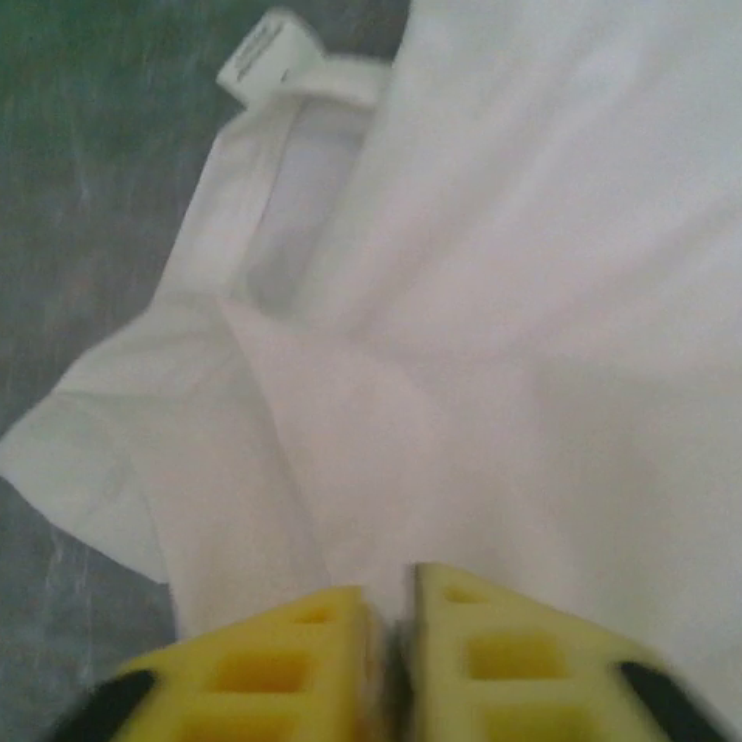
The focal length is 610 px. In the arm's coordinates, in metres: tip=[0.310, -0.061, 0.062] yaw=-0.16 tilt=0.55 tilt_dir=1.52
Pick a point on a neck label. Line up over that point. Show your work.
Neck label: pixel (264, 48)
Where the gripper would land: (385, 598)
Offset right in the picture ≈ -0.036 m
Offset up in the picture ≈ 0.129 m
Picture right, in the arm's axes = (cos(yaw), sin(yaw)) = (cos(-0.16), sin(-0.16)) = (0.987, -0.159)
Picture up, in the arm's axes = (-sin(yaw), cos(yaw)) = (0.159, 0.987)
Move = offset right × picture right + offset up × picture up = -0.036 × (0.987, -0.159) + 0.129 × (0.159, 0.987) = (-0.015, 0.133) m
Goal = tip + move = (0.310, -0.061) + (-0.015, 0.133) = (0.295, 0.072) m
Length of the move = √((-0.015)² + 0.133²) = 0.134 m
Already lined up (within 0.02 m)? 0.134 ≥ 0.02, so no
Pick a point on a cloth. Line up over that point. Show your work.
Cloth: pixel (589, 310)
Where the gripper would land: (385, 598)
Offset right in the picture ≈ 0.042 m
Offset up in the picture ≈ 0.051 m
Picture right, in the arm's axes = (cos(yaw), sin(yaw)) = (cos(-0.16), sin(-0.16)) = (0.987, -0.159)
Picture up, in the arm's axes = (-sin(yaw), cos(yaw)) = (0.159, 0.987)
Move = offset right × picture right + offset up × picture up = 0.042 × (0.987, -0.159) + 0.051 × (0.159, 0.987) = (0.050, 0.044) m
Goal = tip + move = (0.310, -0.061) + (0.050, 0.044) = (0.360, -0.017) m
Length of the move = √(0.050² + 0.044²) = 0.067 m
Already lined up (within 0.02 m)? 0.067 ≥ 0.02, so no
